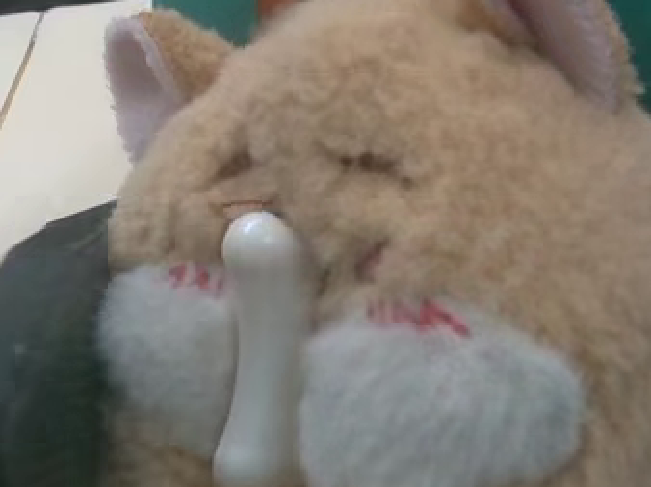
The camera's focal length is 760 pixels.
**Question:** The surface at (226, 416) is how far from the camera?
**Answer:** 7.0 cm

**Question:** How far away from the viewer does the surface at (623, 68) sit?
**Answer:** 7.2 cm

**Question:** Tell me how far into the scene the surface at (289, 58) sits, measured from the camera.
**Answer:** 7.3 cm

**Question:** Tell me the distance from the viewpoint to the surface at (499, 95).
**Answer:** 6.8 cm

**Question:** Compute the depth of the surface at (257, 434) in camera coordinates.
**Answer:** 6.8 cm

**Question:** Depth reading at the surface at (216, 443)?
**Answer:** 7.1 cm

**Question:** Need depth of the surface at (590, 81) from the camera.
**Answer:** 7.1 cm

